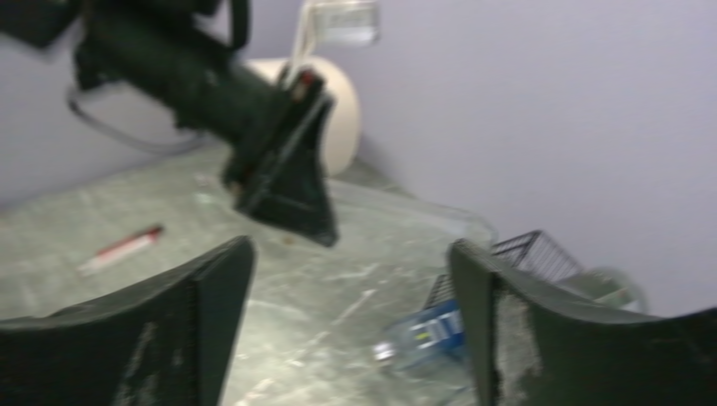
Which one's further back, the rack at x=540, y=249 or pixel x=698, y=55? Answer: rack at x=540, y=249
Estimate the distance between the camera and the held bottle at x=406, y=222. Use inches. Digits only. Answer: 12.7
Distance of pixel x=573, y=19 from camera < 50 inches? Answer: Yes
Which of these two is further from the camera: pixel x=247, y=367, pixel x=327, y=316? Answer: pixel x=327, y=316
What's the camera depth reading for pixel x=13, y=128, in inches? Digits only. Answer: 22.1
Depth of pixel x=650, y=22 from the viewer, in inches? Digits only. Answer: 18.9
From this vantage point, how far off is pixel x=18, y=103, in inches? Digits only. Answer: 21.7
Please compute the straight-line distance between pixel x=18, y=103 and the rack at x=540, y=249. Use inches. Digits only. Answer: 35.1
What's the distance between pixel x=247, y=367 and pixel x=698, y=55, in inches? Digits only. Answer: 27.8
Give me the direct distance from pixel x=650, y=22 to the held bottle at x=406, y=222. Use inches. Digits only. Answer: 17.9
